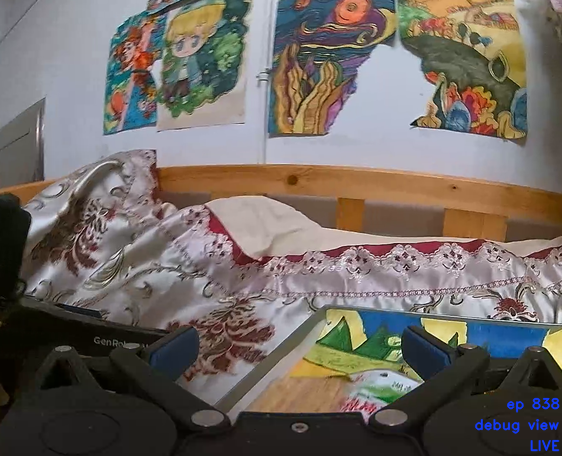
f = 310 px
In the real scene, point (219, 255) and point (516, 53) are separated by 678 millimetres, point to point.
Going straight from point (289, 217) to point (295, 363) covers 293 millimetres.
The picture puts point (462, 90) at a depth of 482 millimetres.
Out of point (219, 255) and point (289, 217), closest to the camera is point (219, 255).
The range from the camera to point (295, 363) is 313 millimetres.
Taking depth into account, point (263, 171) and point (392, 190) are 243 millimetres apart.
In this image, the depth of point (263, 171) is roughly 597 millimetres.
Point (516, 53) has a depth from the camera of 414 millimetres.
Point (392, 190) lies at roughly 512 millimetres from the camera.
